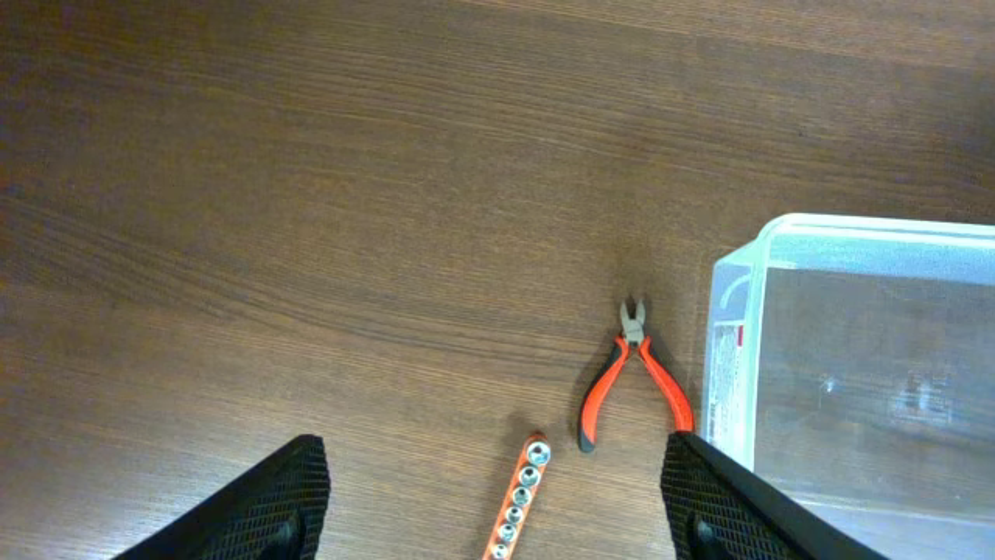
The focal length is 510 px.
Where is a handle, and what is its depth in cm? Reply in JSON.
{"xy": [607, 378], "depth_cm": 35.1}
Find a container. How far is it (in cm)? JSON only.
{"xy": [848, 406], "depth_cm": 35.1}
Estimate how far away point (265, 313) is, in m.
0.38
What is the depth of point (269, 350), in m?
0.38
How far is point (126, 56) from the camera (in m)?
0.41
